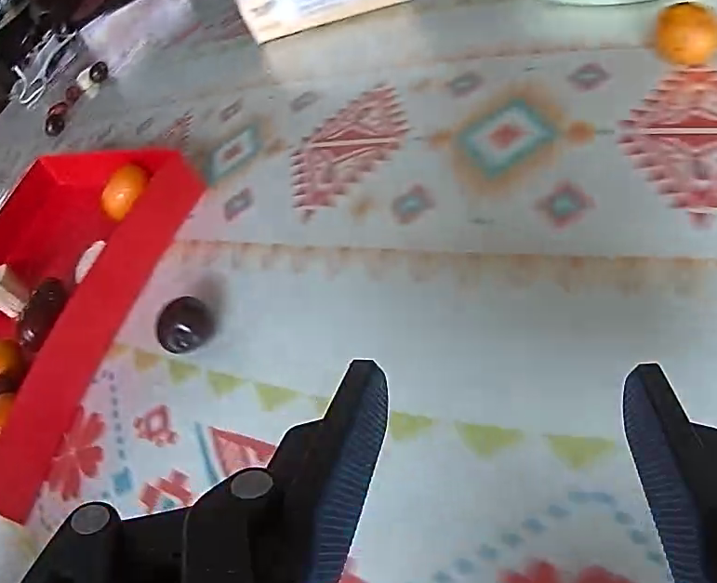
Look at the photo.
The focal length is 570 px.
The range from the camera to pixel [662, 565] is 13.4 centimeters.
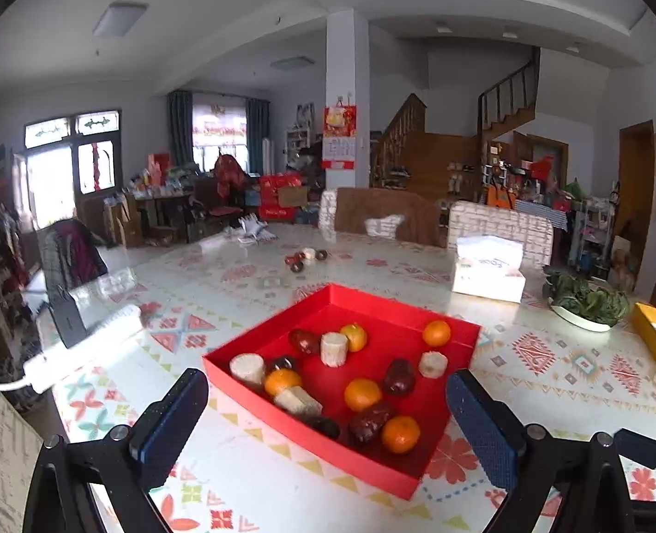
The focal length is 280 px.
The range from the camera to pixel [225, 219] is 342.8 centimeters.
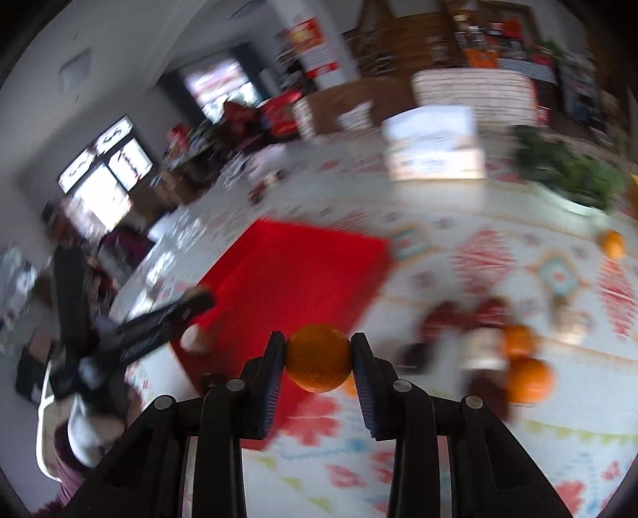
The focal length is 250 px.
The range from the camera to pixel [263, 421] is 6.6 centimeters.
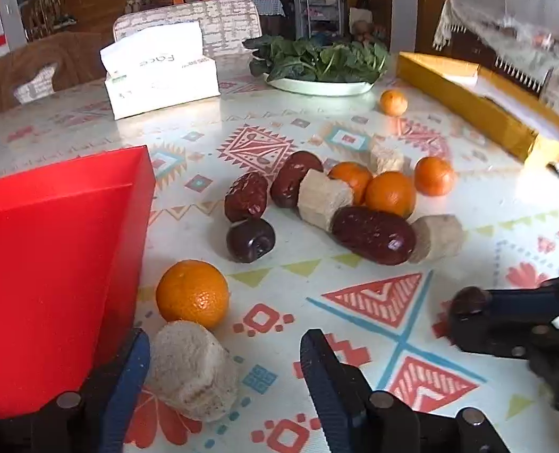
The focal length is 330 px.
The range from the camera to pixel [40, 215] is 22.0 centimeters.
